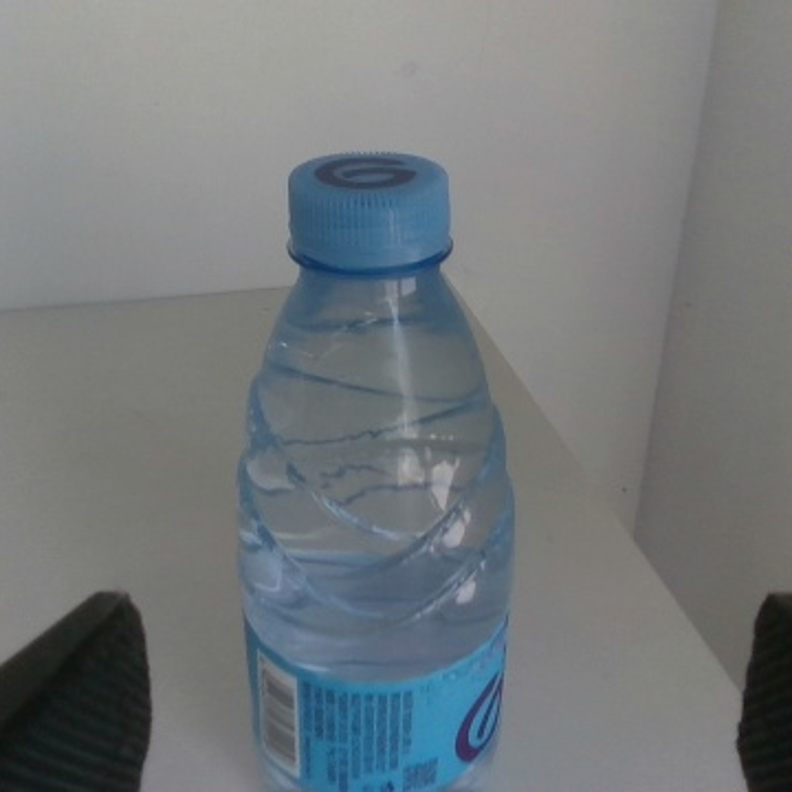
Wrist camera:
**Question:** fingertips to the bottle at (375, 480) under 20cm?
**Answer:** Yes

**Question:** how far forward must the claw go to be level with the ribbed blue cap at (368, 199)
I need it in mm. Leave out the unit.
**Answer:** 77

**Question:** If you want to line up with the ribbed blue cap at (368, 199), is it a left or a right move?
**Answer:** left

